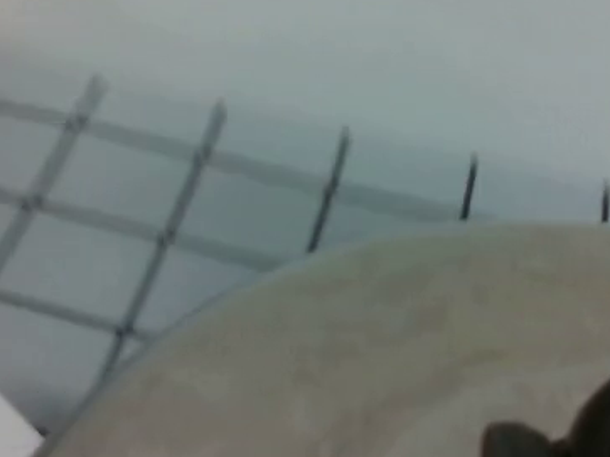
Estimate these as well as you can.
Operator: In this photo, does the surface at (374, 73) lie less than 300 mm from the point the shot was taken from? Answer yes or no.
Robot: No
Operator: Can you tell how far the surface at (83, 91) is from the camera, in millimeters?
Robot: 430
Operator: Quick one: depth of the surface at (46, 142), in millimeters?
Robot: 407
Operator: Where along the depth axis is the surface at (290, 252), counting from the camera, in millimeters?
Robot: 382
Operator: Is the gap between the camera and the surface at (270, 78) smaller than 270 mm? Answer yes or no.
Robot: No
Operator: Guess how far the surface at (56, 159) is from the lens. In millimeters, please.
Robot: 402
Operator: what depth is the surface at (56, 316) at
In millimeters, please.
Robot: 354
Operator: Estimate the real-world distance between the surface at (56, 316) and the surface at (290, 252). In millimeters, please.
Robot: 88
